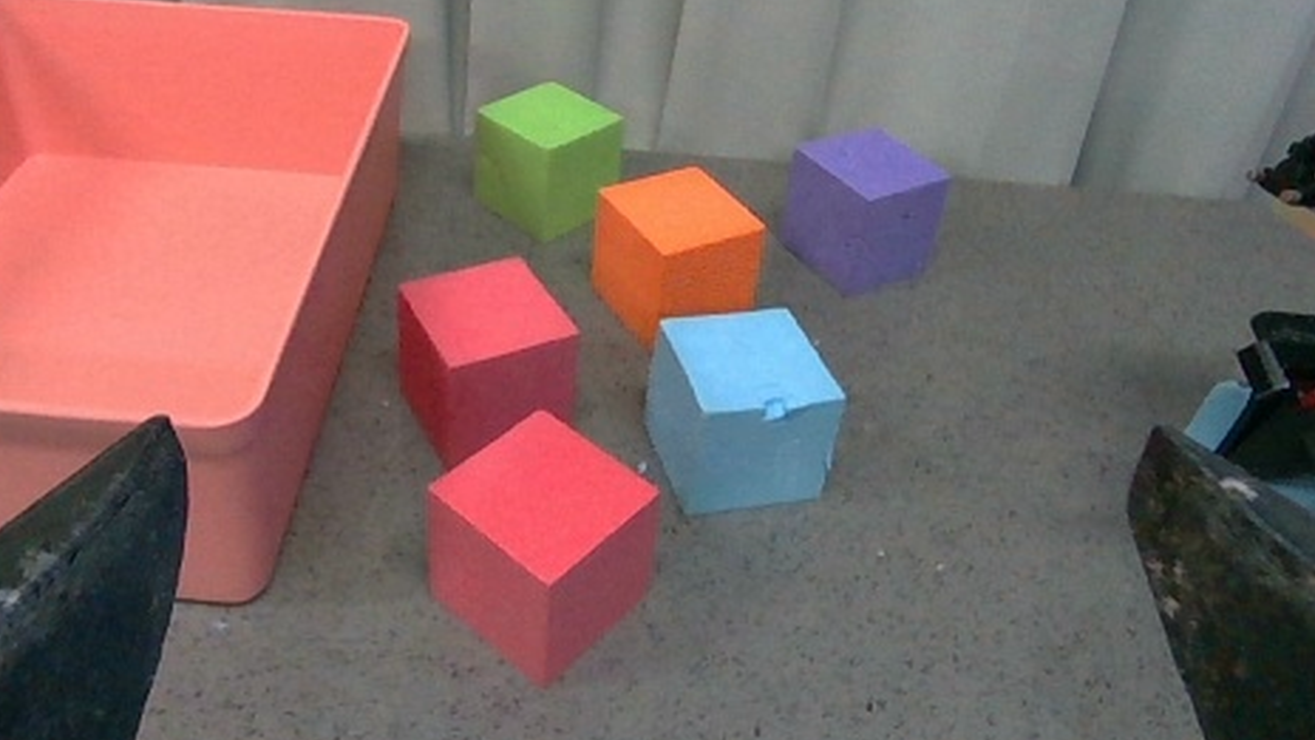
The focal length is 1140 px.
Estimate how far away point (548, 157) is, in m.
0.61
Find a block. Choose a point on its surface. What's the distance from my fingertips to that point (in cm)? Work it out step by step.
Where the fingertips would meet: pixel (644, 493), depth ≈ 10.2 cm
Block: pixel (542, 528), depth ≈ 37.9 cm
Ahead = object depth - fingertip depth = 37.9 - 10.2 = 27.7 cm
Right of the fingertips ≈ -1.0 cm
Down from the fingertips ≈ 7.0 cm
Straight-line distance = √(ahead² + right² + down²) = √(27.7² + (-1.0)² + 7.0²) = 28.6 cm
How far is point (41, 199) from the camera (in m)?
0.64
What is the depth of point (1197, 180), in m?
0.71
